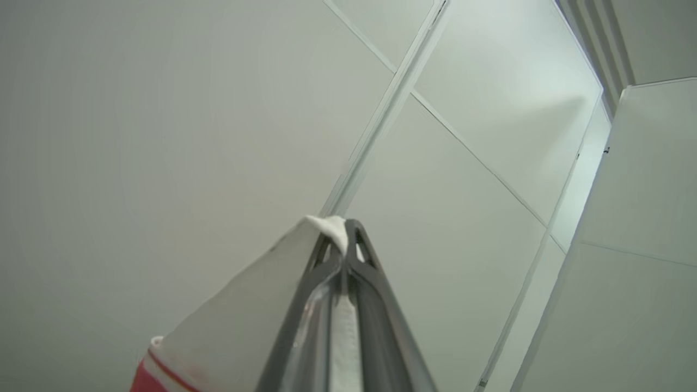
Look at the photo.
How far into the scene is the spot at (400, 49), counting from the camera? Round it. approx. 26 inches
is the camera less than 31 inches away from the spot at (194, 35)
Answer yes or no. yes
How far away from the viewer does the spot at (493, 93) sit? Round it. approx. 31 inches
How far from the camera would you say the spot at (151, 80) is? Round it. approx. 21 inches
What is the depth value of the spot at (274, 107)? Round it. approx. 24 inches
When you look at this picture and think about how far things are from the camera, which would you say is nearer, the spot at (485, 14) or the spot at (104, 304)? the spot at (104, 304)
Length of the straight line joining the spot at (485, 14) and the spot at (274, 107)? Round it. approx. 25 inches
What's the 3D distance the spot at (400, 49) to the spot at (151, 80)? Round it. approx. 22 inches
